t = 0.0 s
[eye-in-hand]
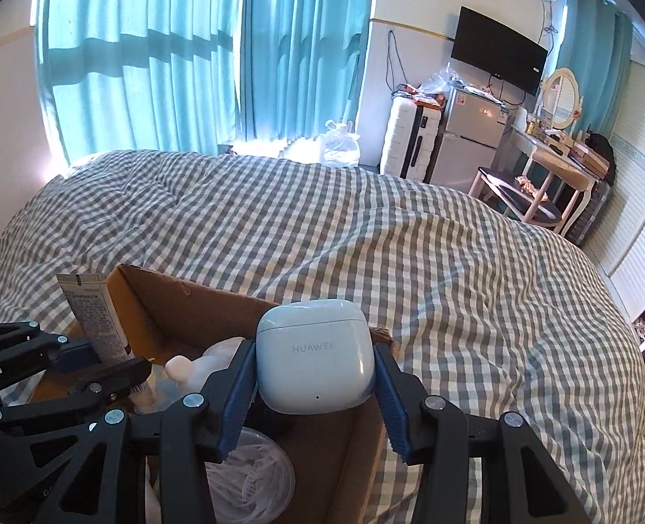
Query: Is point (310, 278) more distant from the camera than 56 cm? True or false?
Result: false
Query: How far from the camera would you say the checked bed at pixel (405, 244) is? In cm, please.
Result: 35.0 cm
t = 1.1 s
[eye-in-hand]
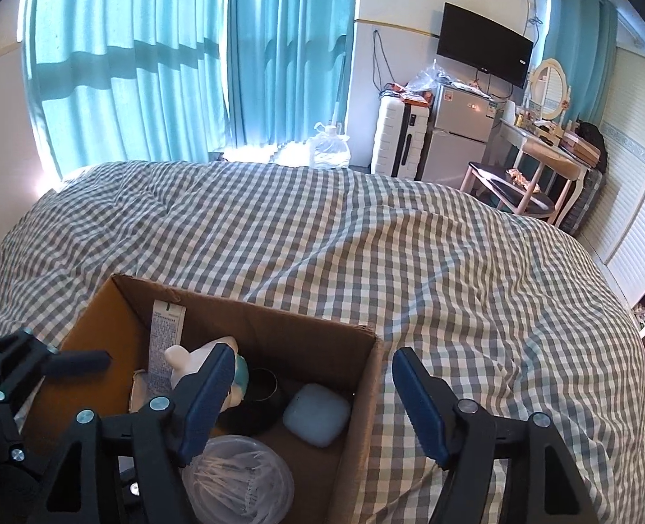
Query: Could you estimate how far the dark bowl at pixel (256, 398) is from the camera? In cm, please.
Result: 19.3 cm
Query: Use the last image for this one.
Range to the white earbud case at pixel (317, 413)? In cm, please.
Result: 19.7 cm
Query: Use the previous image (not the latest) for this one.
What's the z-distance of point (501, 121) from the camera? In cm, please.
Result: 133.6 cm
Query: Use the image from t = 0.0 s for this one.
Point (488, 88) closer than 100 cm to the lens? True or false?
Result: false
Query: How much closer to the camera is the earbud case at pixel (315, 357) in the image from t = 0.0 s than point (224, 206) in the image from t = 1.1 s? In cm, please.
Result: 29.7 cm
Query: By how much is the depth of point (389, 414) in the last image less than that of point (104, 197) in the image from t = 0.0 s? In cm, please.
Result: 15.5 cm
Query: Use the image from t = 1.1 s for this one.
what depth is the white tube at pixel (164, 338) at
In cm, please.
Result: 17.8 cm
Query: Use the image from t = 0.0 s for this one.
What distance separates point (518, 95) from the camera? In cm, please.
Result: 139.6 cm
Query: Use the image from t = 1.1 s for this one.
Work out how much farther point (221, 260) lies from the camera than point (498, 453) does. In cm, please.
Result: 27.2 cm
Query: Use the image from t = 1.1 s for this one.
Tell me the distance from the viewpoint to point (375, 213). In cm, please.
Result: 37.5 cm
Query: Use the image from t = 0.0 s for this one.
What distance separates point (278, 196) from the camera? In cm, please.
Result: 41.0 cm
